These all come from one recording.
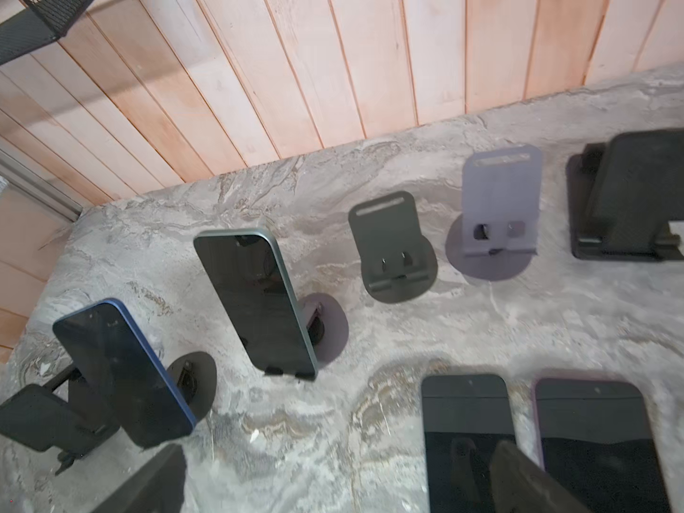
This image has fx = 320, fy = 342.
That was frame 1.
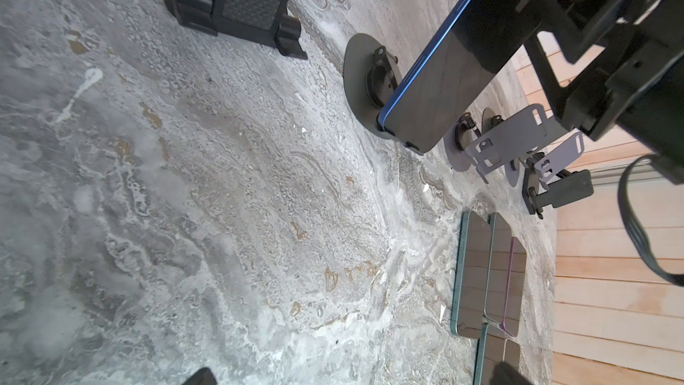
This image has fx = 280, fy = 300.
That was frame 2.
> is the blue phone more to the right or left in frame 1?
left
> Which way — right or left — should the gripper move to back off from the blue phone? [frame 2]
left
